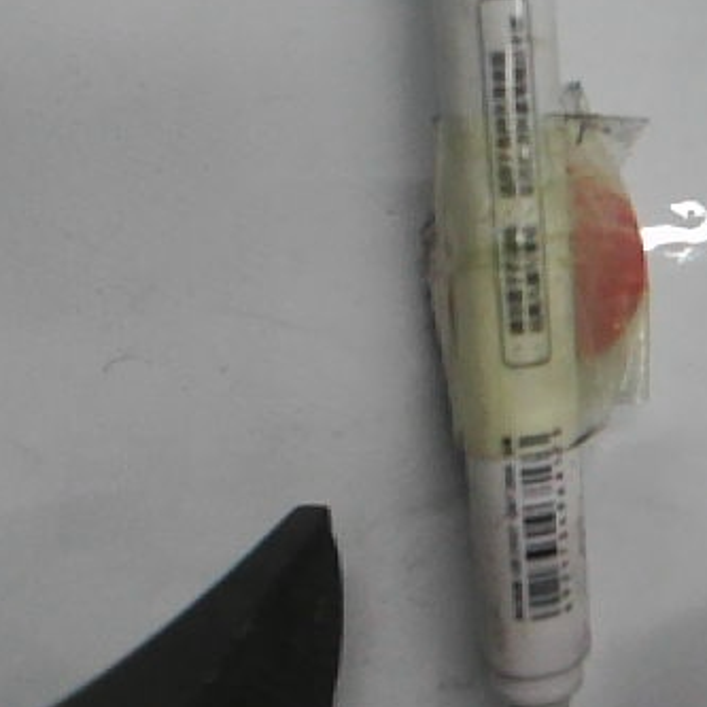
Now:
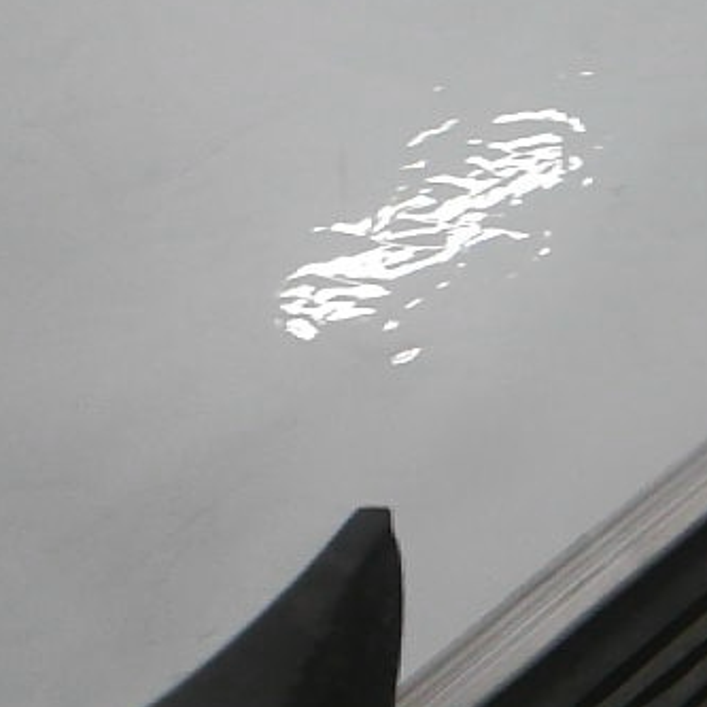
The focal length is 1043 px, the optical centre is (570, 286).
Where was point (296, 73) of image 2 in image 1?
out of view
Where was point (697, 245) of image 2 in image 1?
out of view
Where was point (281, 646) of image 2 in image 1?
on the gripper
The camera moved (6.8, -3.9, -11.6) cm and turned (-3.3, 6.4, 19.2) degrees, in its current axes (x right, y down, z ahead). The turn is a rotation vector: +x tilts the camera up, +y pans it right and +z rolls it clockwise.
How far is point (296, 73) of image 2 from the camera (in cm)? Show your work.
Match in image 1: out of view, so can't triangulate
Depth ≈ 27.5 cm
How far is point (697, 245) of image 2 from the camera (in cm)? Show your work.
Match in image 1: out of view, so can't triangulate
Depth ≈ 31.5 cm
